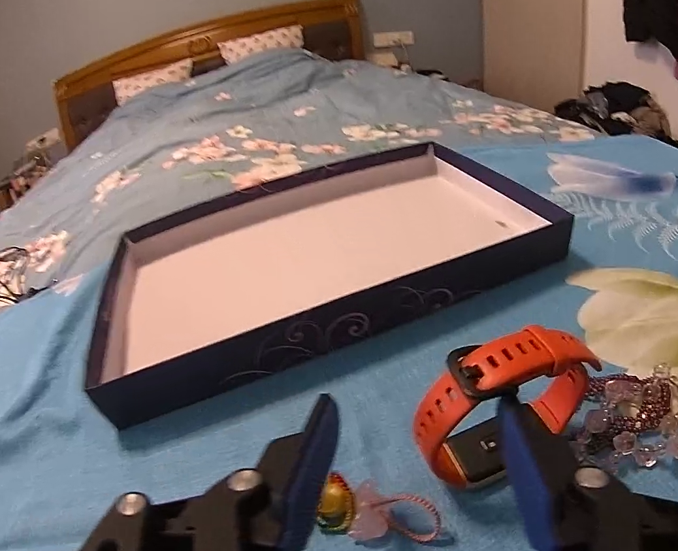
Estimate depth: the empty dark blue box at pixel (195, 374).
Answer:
18.1 centimeters
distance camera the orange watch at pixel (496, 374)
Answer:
10.5 centimeters
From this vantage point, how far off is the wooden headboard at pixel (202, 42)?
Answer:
182.6 centimeters
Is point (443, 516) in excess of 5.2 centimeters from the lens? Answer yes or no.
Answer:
yes
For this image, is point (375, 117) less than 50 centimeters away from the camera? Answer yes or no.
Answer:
no
